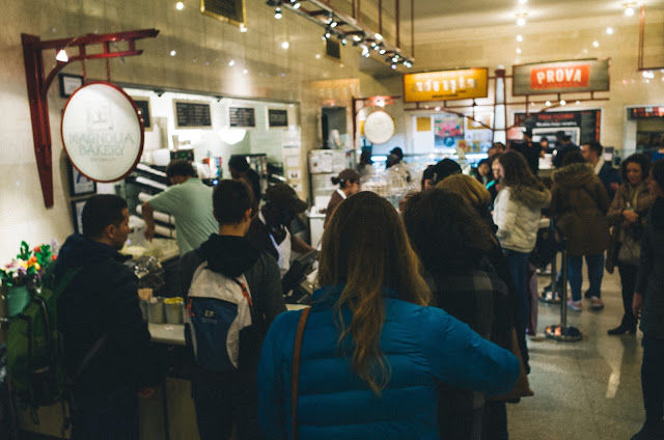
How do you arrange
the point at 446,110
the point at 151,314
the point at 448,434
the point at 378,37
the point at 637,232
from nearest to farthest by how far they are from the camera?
the point at 448,434, the point at 151,314, the point at 637,232, the point at 378,37, the point at 446,110

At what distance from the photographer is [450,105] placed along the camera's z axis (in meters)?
13.7

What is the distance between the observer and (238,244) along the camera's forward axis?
2.47 meters

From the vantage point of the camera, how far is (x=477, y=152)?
13.8 metres

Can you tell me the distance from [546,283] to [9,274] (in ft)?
19.5

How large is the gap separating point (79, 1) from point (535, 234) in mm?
4188

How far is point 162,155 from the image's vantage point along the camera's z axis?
6438 mm

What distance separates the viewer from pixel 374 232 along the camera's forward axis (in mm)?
1553

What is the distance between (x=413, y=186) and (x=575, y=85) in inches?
250

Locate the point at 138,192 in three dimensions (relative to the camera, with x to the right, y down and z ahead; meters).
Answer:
(-1.98, -0.28, 5.75)

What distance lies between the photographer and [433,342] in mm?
1469

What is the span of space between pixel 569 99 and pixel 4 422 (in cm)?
1263

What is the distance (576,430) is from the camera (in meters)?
3.67

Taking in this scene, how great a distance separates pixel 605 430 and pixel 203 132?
6.12 meters

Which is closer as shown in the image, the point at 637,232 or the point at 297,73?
the point at 637,232

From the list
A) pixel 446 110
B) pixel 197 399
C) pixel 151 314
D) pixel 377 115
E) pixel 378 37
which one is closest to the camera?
pixel 197 399

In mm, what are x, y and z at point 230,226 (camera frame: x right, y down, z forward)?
(-468, 31, 2598)

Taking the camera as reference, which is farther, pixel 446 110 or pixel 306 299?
pixel 446 110

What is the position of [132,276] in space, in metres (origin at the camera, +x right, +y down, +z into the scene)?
(-0.94, 0.27, 2.65)

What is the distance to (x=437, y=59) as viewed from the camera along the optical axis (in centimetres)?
1380

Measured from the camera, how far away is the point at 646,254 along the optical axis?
3297mm

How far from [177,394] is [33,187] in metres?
1.95

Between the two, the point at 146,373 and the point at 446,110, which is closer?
the point at 146,373
